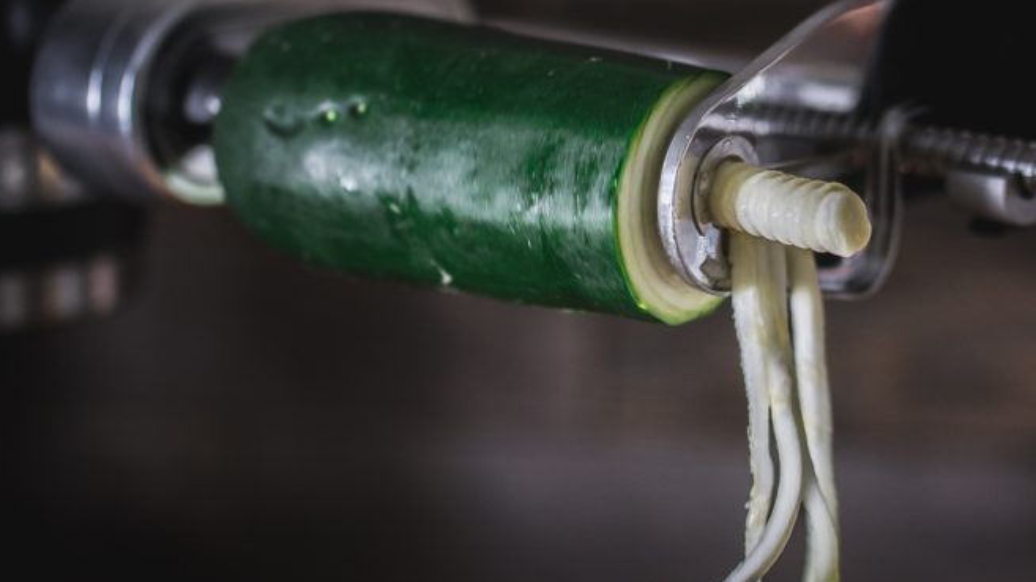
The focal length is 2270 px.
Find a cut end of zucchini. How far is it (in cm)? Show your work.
Pixel: (642, 212)
Endpoints: (655, 316), (670, 89)
Apparent size = sqrt((670 - 655)^2 + (316 - 89)^2) = 227 px
True size: about 4.4 cm
Depth = focal length * true size / apparent size = 2270 * 4.4 / 227 = 44.0 cm
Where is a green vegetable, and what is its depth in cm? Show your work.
Pixel: (459, 160)
Endpoints: (218, 117), (653, 197)
Apparent size = sqrt((653 - 218)^2 + (197 - 117)^2) = 442 px
True size: about 9.0 cm
Depth = focal length * true size / apparent size = 2270 * 9.0 / 442 = 46.2 cm
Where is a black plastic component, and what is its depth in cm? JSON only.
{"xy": [980, 54], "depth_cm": 48.6}
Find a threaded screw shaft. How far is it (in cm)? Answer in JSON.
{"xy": [1002, 156], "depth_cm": 45.9}
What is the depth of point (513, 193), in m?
0.447
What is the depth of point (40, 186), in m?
0.635
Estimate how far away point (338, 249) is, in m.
0.488
